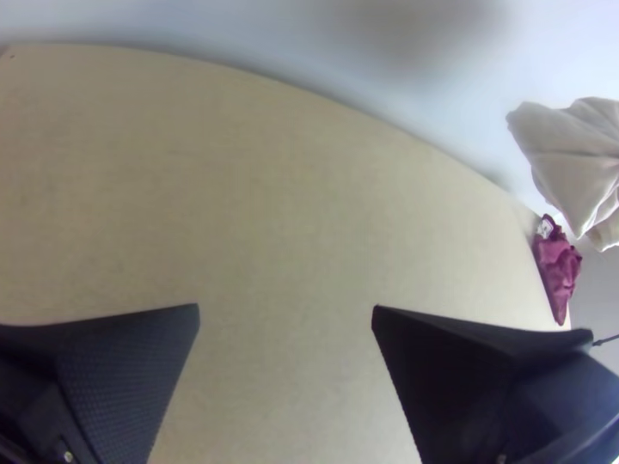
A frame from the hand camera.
Of the spot at pixel [404, 253] and the spot at pixel [188, 413], the one with the larger depth is the spot at pixel [404, 253].
In this image, the spot at pixel [463, 93] is behind the spot at pixel [93, 442] by roughly 40.9 centimetres.
The camera sees the spot at pixel [317, 255] at a depth of 25.0 centimetres.
The spot at pixel [91, 189] lies at roughly 18.0 centimetres from the camera.
By my estimate, the spot at pixel [266, 40] is 36.3 centimetres from the camera.
A straight line from the spot at pixel [188, 413] to the spot at pixel [266, 40] would be 44.9 centimetres long.
